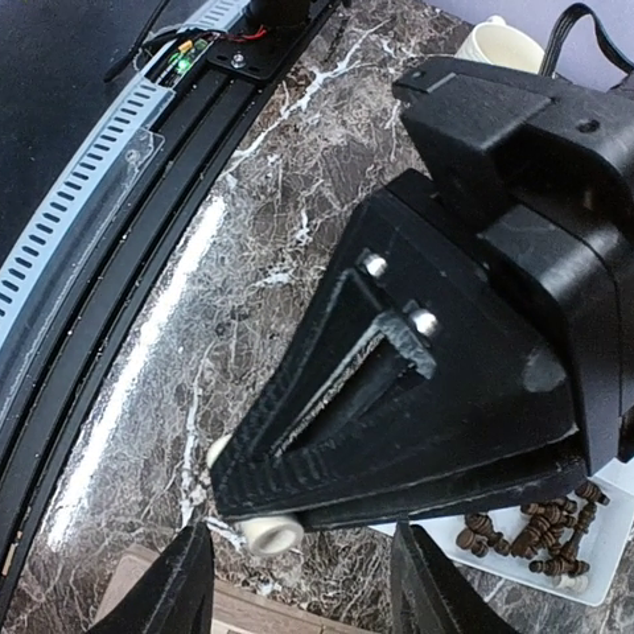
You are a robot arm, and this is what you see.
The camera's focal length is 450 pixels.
How much farther forward along the gripper's axis is the white divided tray at pixel 620,481 than the fingertips? Answer: It's 16.5 cm.
Work out how far left or right the white divided tray at pixel 620,481 is from the claw. Answer: That's 28.7 cm to the right.
